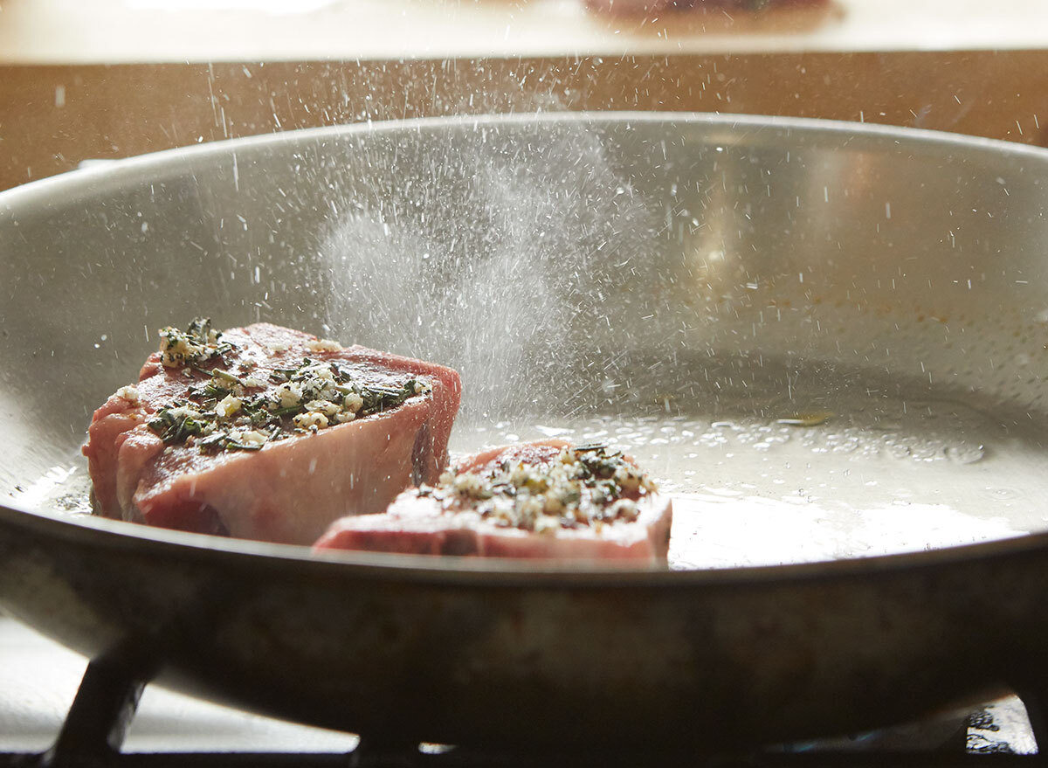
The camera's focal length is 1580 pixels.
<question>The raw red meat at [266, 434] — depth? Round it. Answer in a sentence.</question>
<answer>The raw red meat at [266, 434] has a depth from the camera of 14 in.</answer>
